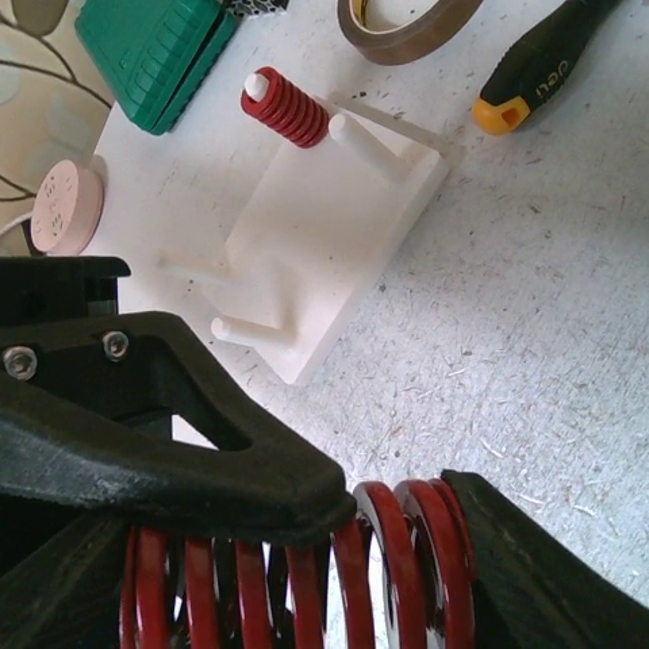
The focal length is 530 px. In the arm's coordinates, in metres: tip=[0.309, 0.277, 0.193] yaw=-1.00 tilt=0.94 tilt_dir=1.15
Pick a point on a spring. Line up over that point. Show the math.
Spring: at (261, 582)
Spot straight below the gripper: (289, 503)
Gap right in the picture ~ 0.004 m
Gap up in the picture ~ -0.011 m
Picture right, in the arm's axes = (cos(yaw), sin(yaw)) = (cos(-1.00), sin(-1.00)) = (0.540, -0.841)
Picture up, in the arm's axes = (-sin(yaw), cos(yaw)) = (0.841, 0.540)
Move = gap right * picture right + gap up * picture up = 0.004 * (0.540, -0.841) + (-0.011) * (0.841, 0.540) = (-0.007, -0.009) m
Goal = tip + move = (0.309, 0.277) + (-0.007, -0.009) = (0.302, 0.268) m
Distance to move = sqrt((-0.007)**2 + (-0.009)**2) = 0.011 m
Lined up before moving (within 0.02 m)? 0.011 < 0.02, so yes
